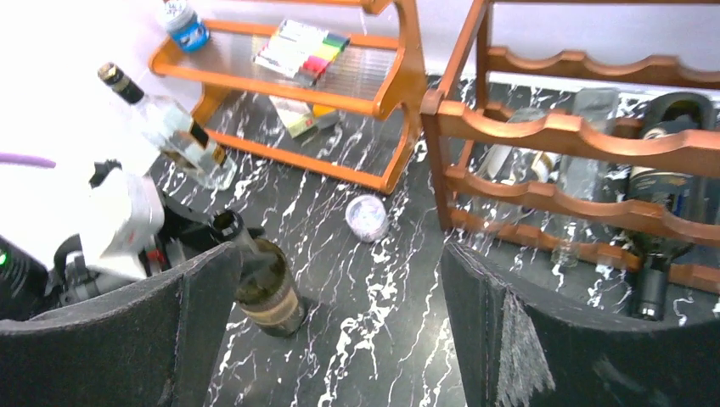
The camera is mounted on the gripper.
If the wine bottle at (583, 171) and the small white-lidded jar at (366, 215) were packed in a box in reverse order from how the photo shows them, which side would the wine bottle at (583, 171) be on, left or right?
[A] left
[B] right

[A]

Looking at this photo's reflection in a mirror, which side of the picture is the wine bottle at (583, 171) on, right or left?
[A] left
[B] right

[A]

